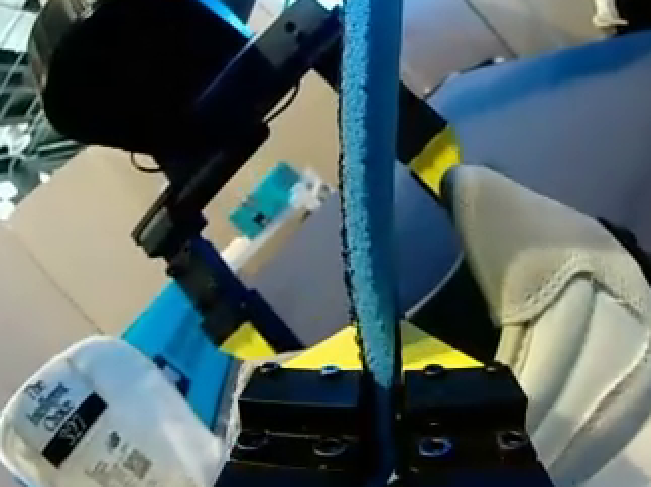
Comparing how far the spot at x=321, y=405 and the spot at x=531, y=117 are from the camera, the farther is the spot at x=531, y=117.
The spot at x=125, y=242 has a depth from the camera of 2569 mm.
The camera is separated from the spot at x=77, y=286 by 2280 mm.
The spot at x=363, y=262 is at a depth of 81 mm.
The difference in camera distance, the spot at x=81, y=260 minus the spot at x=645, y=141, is 2134 mm.
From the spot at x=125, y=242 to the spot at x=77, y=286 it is 456 mm.
